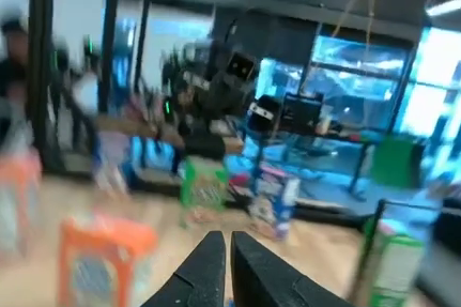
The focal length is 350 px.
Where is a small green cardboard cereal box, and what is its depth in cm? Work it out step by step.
Pixel: (206, 177)
Endpoints: (199, 221), (208, 159)
Size in the image = √((208 - 199)² + (221 - 159)²) = 63 px
Actual size ≈ 11.3 cm
Depth = focal length × actual size / size in the image = 350 × 11.3 / 63 = 62.8 cm
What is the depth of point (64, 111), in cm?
79.6
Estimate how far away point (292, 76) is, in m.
4.53
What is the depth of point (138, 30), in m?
3.89
